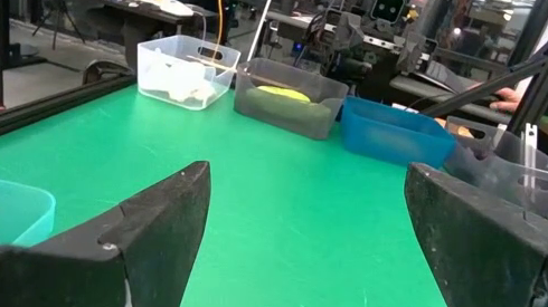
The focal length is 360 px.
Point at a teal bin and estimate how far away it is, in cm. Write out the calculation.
Location: (396, 135)
Opposite edges: (341, 121), (451, 151)
Apparent size = sqrt((451 - 341)^2 + (151 - 121)^2) = 114 px
Real size ≈ 18.8 cm
Depth = focal length * real size / apparent size = 360 * 18.8 / 114 = 59.4 cm
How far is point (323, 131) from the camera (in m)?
0.629
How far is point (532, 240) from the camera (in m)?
0.061
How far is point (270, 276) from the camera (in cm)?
31.6
